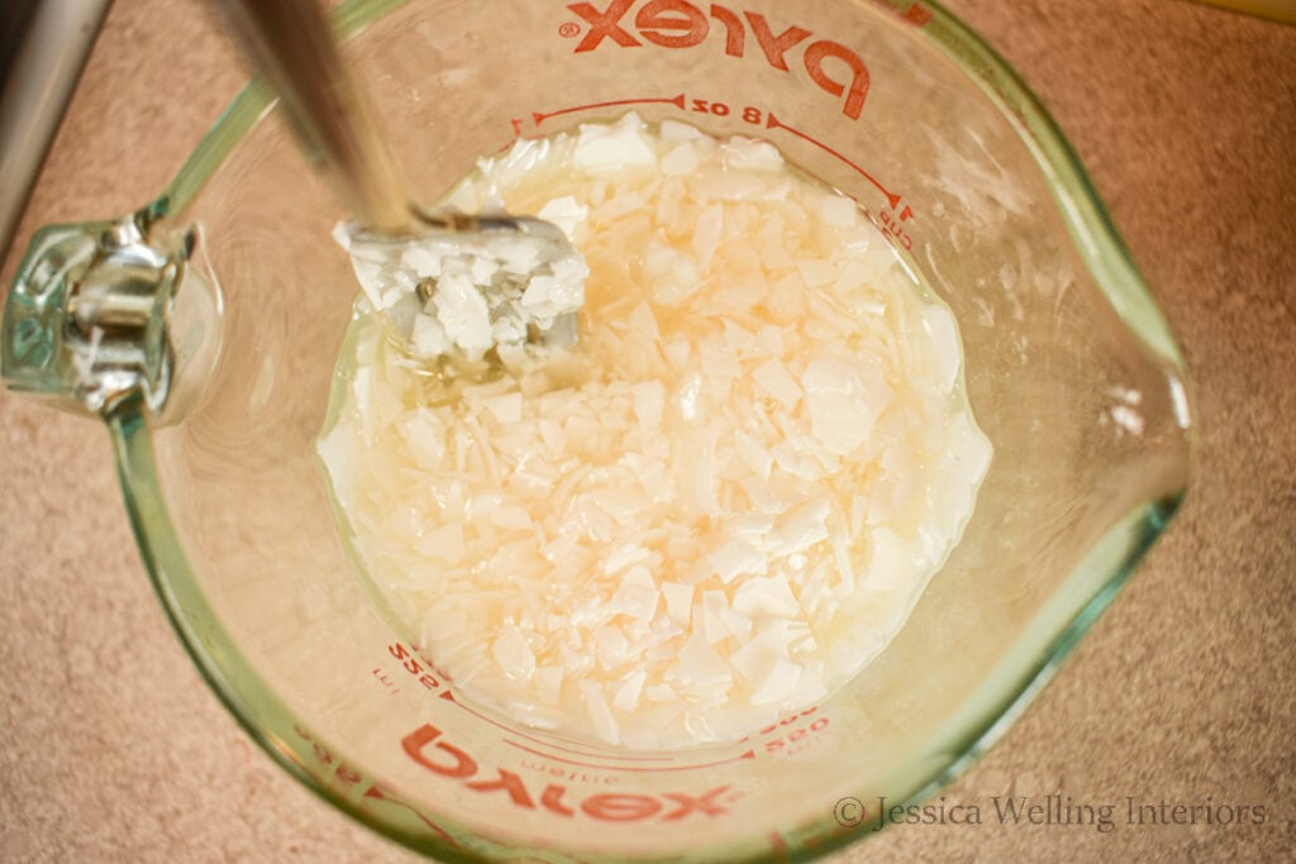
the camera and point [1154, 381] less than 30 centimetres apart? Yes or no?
yes

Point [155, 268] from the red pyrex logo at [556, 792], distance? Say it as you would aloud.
eight centimetres

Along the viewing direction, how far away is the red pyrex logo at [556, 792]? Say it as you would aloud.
nineteen centimetres

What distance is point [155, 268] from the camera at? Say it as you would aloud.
seventeen centimetres

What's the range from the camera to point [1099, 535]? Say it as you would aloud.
eighteen centimetres

